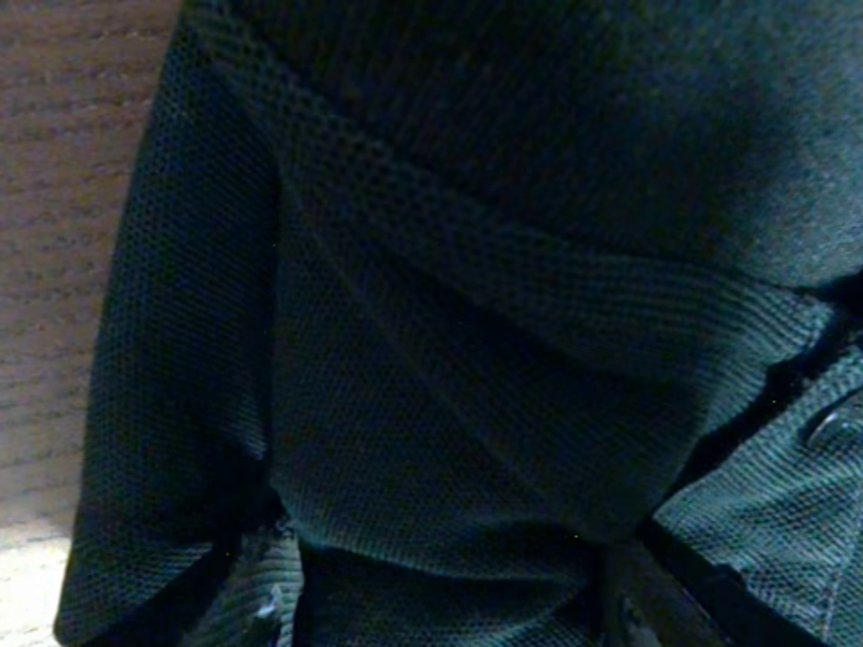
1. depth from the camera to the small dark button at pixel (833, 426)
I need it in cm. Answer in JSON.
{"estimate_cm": 8.6}
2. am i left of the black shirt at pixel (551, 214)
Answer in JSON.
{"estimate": true}
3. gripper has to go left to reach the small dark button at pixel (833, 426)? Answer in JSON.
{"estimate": false}
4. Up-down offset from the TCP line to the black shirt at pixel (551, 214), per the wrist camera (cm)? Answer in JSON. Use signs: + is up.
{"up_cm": 5.4}
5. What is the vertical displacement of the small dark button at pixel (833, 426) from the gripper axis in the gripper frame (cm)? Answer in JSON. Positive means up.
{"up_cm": 2.0}
